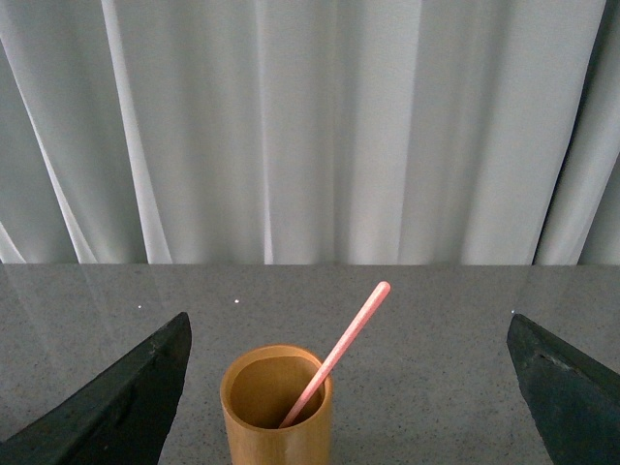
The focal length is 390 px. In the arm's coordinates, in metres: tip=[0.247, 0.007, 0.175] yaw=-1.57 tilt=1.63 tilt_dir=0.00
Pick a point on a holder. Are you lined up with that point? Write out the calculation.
Holder: at (276, 411)
Spot straight below the gripper: below the picture
Error right in the picture: about -0.043 m
Error up in the picture: about 0.149 m
Picture right, in the arm's axes = (cos(yaw), sin(yaw)) = (cos(-1.57), sin(-1.57)) = (0.001, -1.000)
Picture up, in the arm's axes = (-sin(yaw), cos(yaw)) = (1.000, 0.001)
Move = error right * picture right + error up * picture up = -0.043 * (0.001, -1.000) + 0.149 * (1.000, 0.001) = (0.149, 0.043) m
Target = tip + move = (0.247, 0.007) + (0.149, 0.043) = (0.396, 0.050) m
Distance to move = sqrt(0.149^2 + 0.043^2) = 0.155 m
Lined up (within 0.02 m)? 0.155 >= 0.02, so no
